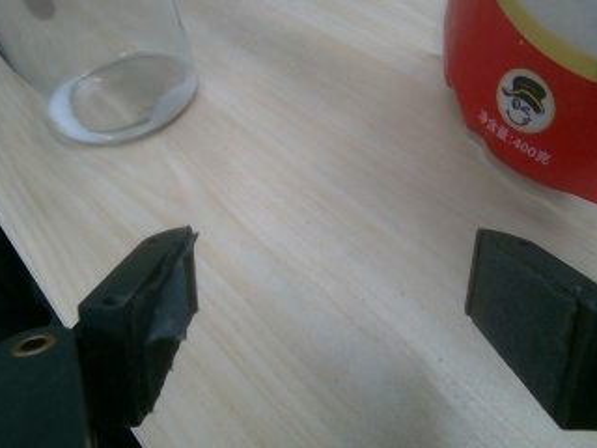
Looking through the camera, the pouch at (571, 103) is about 124 mm away.
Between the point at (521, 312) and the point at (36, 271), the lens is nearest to the point at (521, 312).
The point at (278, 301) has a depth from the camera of 147 mm.
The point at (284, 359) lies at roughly 136 mm from the camera.
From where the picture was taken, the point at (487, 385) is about 128 mm away.
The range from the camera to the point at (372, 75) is 209 mm.
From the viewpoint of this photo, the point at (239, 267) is 155 mm away.
